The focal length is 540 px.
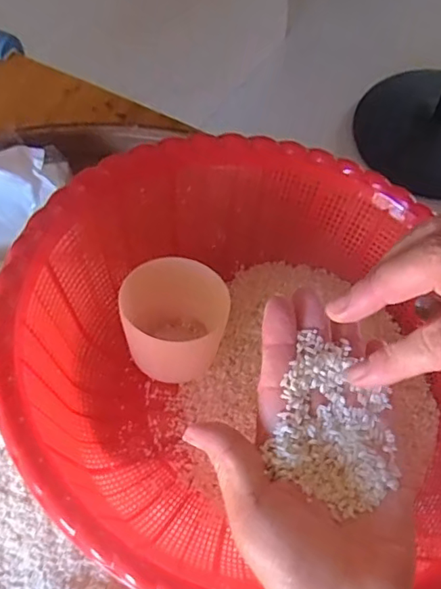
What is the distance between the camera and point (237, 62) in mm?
1891

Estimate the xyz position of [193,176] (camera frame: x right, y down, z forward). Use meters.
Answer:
(-0.019, -0.091, 0.466)

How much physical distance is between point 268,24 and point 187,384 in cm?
160.6

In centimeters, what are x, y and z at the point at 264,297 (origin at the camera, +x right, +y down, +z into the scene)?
(4.1, 0.5, 48.9)

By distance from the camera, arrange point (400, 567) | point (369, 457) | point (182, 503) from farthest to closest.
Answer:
point (182, 503) > point (369, 457) > point (400, 567)

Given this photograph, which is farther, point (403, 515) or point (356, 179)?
point (356, 179)

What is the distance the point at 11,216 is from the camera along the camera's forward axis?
0.553 metres

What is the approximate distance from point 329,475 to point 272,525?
0.139ft

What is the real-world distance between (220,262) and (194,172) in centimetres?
8.8

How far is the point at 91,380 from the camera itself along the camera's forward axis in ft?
1.379

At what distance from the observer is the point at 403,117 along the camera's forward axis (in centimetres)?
168.0

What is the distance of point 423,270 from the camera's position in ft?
0.750

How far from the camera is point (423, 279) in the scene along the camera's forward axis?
9.08 inches

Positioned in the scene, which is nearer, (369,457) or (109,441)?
(369,457)

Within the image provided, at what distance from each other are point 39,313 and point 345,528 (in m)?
0.236

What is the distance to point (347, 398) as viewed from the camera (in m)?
0.263

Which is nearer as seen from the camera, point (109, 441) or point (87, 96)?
point (109, 441)

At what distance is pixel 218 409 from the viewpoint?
415mm

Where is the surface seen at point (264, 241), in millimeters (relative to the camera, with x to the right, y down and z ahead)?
(42, -45, 513)

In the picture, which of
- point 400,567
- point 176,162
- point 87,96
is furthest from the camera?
point 87,96

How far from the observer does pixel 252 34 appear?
1814 mm

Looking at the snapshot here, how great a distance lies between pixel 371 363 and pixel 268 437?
6.3cm

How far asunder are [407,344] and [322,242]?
0.279 meters
